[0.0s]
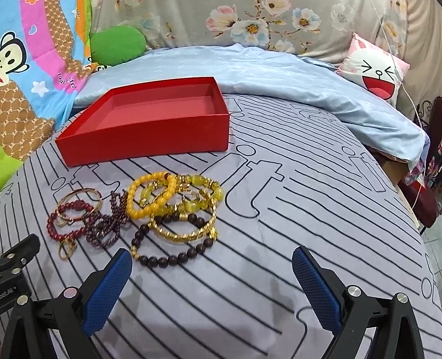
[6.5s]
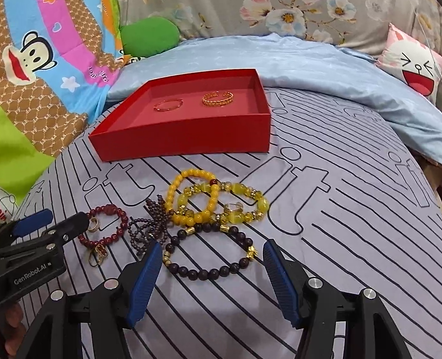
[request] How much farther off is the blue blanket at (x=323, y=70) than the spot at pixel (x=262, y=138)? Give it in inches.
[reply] Approx. 8.7 inches.
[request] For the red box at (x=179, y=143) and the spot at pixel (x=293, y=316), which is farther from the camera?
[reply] The red box at (x=179, y=143).
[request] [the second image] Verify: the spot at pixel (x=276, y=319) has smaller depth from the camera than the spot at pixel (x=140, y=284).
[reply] No.
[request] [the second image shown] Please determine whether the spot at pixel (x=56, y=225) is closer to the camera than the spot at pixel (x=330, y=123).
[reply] Yes.
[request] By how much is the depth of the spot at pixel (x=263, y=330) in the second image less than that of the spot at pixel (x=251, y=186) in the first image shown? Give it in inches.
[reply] 4.1 inches.
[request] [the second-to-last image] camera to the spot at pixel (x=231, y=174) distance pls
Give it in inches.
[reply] Approx. 8.8 inches.
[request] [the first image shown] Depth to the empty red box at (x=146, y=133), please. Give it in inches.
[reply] Approx. 8.8 inches.
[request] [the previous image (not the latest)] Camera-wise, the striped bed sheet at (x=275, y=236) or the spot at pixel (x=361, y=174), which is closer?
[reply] The striped bed sheet at (x=275, y=236).
